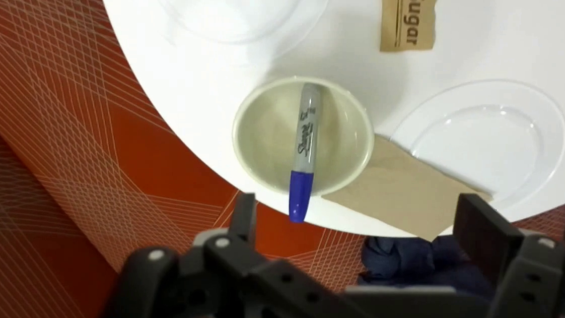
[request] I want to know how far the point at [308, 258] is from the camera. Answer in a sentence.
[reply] I'd estimate 38.6 inches.
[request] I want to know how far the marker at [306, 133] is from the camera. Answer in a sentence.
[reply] I'd estimate 13.9 inches.
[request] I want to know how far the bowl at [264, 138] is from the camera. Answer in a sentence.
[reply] I'd estimate 14.9 inches.
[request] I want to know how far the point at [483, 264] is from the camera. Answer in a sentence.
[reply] I'd estimate 5.3 inches.
